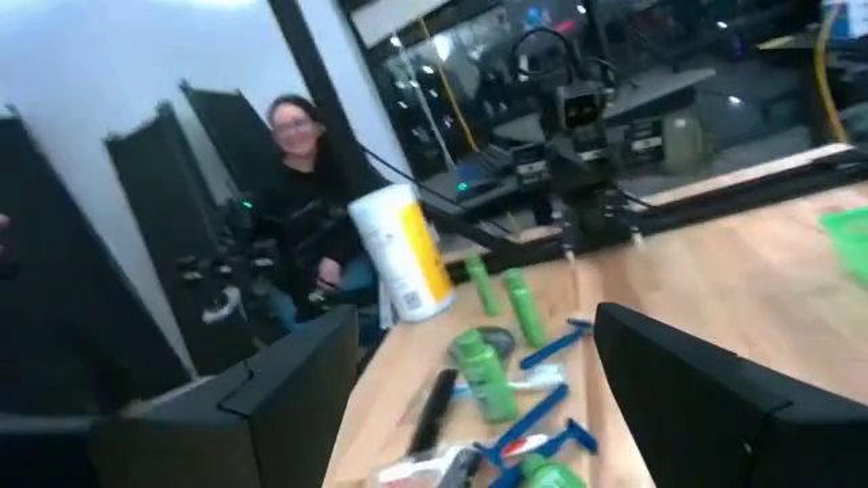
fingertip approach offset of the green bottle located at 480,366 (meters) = 0.26
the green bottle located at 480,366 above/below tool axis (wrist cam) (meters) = 0.21 down
